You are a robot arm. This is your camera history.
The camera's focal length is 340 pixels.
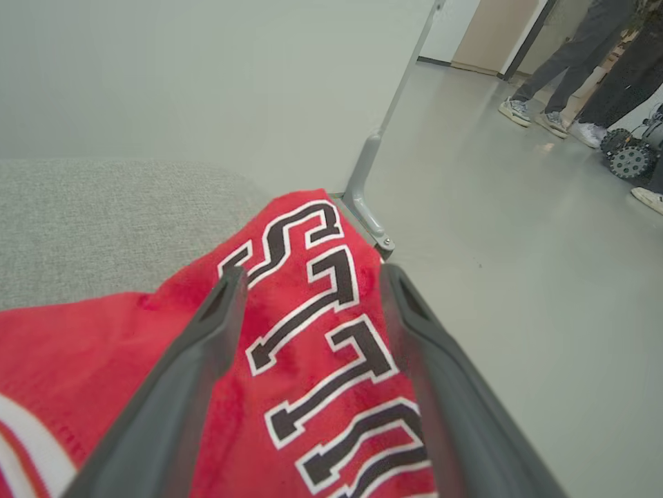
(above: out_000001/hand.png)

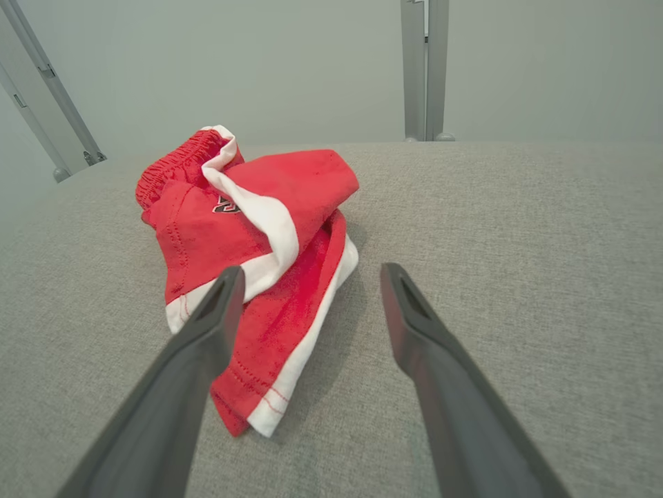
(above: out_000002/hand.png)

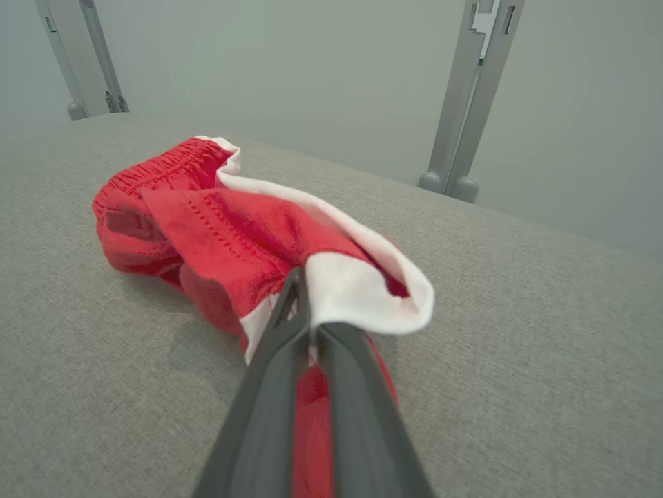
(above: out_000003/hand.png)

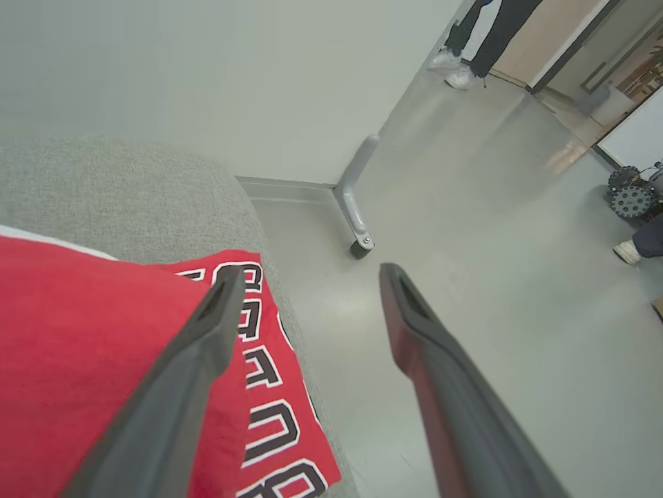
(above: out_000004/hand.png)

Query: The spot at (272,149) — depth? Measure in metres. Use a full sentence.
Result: Looking through the camera, the spot at (272,149) is about 0.740 m away.
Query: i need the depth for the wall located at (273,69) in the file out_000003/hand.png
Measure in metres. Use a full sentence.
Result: Seen from the camera, the wall located at (273,69) in the file out_000003/hand.png lies at a depth of 0.702 m.
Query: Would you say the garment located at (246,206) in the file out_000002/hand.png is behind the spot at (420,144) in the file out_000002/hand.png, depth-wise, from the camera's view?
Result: No.
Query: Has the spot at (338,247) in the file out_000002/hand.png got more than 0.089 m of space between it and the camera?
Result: Yes.
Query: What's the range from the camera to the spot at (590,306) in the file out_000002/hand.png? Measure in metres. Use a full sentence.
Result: The depth of the spot at (590,306) in the file out_000002/hand.png is 0.183 m.
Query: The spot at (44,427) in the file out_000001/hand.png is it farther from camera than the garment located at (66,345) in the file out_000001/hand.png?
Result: No.
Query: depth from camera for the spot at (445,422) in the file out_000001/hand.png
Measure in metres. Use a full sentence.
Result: The estimated depth of the spot at (445,422) in the file out_000001/hand.png from the camera is 0.066 m.
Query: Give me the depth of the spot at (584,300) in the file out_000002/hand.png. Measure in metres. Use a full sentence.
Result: The spot at (584,300) in the file out_000002/hand.png sits 0.187 m from the camera.
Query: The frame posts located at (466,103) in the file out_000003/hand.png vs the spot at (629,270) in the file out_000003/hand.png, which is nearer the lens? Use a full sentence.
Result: The frame posts located at (466,103) in the file out_000003/hand.png and the spot at (629,270) in the file out_000003/hand.png differ in depth, and the closer of them is the spot at (629,270) in the file out_000003/hand.png.
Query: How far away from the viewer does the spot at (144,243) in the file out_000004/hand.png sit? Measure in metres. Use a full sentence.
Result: The image puts the spot at (144,243) in the file out_000004/hand.png at a depth of 0.228 m.
